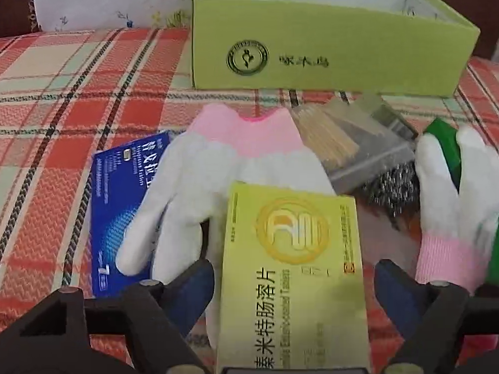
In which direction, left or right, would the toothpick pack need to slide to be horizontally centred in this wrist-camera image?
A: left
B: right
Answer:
A
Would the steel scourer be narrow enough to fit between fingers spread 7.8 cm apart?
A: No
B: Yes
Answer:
B
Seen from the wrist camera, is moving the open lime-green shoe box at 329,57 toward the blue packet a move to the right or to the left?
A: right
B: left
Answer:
B
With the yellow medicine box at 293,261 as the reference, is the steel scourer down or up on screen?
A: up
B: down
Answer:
A
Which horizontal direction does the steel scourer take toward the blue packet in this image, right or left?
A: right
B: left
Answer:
B
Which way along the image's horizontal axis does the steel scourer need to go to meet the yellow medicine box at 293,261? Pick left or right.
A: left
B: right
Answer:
A
